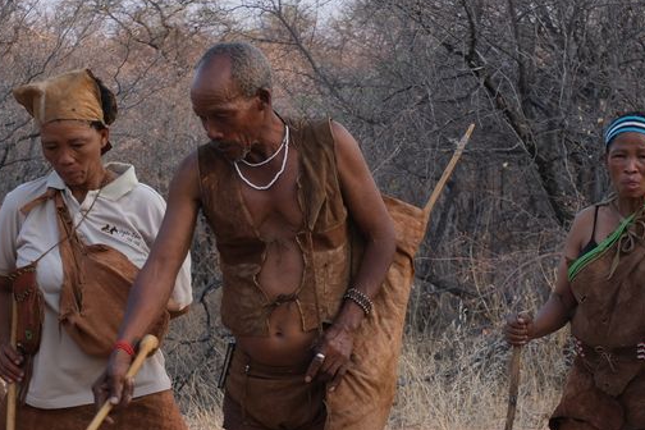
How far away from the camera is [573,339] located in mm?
4083

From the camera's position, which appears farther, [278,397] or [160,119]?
[160,119]

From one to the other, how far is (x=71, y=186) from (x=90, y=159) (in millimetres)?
102

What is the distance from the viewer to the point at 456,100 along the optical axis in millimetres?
9744

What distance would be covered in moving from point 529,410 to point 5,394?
454 cm

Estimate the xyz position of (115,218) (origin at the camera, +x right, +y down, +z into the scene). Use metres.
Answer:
(-0.56, 0.01, 3.68)

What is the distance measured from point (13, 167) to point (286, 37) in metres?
3.12

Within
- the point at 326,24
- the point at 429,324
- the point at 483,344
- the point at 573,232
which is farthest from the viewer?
the point at 326,24

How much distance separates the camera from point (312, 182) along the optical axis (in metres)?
3.35

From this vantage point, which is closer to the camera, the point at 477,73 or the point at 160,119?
the point at 477,73

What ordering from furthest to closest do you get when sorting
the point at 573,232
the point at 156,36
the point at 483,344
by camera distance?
the point at 156,36 → the point at 483,344 → the point at 573,232

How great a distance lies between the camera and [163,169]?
1339 cm

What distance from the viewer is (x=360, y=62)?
41.4 ft

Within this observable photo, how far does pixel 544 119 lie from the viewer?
9.15 metres

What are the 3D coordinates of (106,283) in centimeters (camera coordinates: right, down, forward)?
(-58, 18, 359)

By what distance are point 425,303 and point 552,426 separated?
20.6 feet

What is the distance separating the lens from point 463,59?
959 centimetres

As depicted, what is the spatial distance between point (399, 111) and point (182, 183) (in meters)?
6.69

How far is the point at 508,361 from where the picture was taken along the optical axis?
26.9 ft

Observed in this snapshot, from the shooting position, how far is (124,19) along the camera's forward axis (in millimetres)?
23854

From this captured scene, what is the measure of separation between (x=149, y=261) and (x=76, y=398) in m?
0.47

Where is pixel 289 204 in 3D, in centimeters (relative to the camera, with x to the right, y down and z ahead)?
(-8, -3, 338)

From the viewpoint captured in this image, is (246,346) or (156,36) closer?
(246,346)
